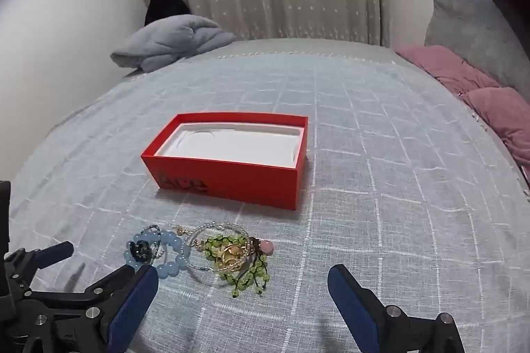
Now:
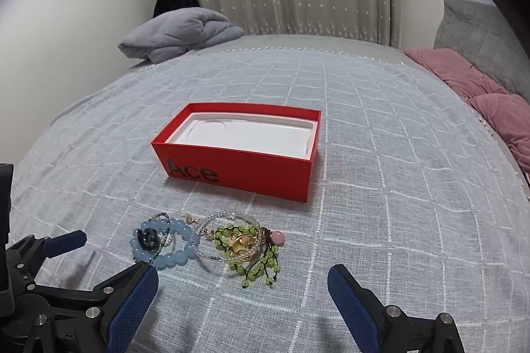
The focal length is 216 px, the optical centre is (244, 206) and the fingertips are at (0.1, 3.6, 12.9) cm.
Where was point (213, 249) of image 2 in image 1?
[204, 260]
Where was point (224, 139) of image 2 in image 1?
[212, 149]
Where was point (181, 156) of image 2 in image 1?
[171, 168]
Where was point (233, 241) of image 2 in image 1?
[222, 251]
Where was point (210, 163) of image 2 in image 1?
[199, 174]
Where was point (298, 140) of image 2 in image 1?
[285, 148]
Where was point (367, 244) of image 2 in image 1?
[357, 249]
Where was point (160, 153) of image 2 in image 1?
[150, 166]
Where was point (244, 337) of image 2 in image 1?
[235, 345]
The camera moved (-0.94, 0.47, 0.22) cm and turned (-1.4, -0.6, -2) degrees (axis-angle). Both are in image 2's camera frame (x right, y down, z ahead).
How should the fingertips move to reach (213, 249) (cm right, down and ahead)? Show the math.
In image 1: (204, 260)
Lens distortion: small
With the camera's turn undone = (204, 260) rotated by (1.4, 0.6, 2) degrees = (205, 253)
Shift in x = 205 - 213 = -8 px, too small to triangulate
Estimated depth ~ 20.2 cm
Right of the camera = (x - centre x) * depth / focal length = (213 - 244) * 20.2 / 216 = -2.9 cm
Down from the camera = (y - centre y) * depth / focal length = (249 - 206) * 20.2 / 216 = 4.0 cm
From the fingertips = (right, down, depth) - fingertips = (-2.9, 4.0, 20.2) - (0.1, 3.6, 12.9) = (-3.0, 0.4, 7.3) cm
If I closed now, would that point be between the fingertips? no
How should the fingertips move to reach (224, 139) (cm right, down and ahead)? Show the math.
In image 1: (212, 149)
Lens distortion: small
With the camera's turn undone = (212, 149) rotated by (1.4, 0.6, 2) degrees = (216, 142)
Shift in x = 216 - 224 = -8 px, too small to triangulate
Estimated depth ~ 25.1 cm
Right of the camera ~ -2.5 cm
Down from the camera ~ -8.1 cm
From the fingertips = (right, down, depth) - fingertips = (-2.5, -8.1, 25.1) - (0.1, 3.6, 12.9) = (-2.6, -11.7, 12.2) cm
If I closed now, would that point be between the fingertips? no
